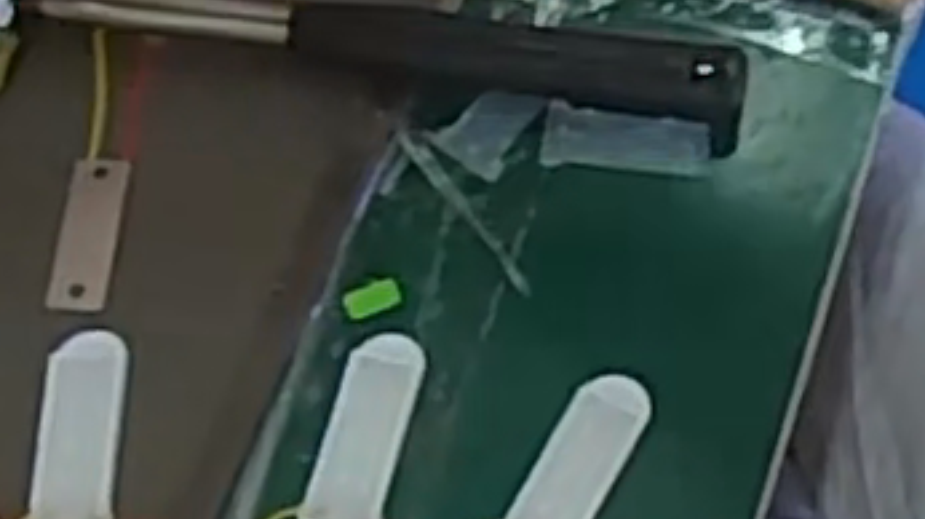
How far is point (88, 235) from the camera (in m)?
0.491
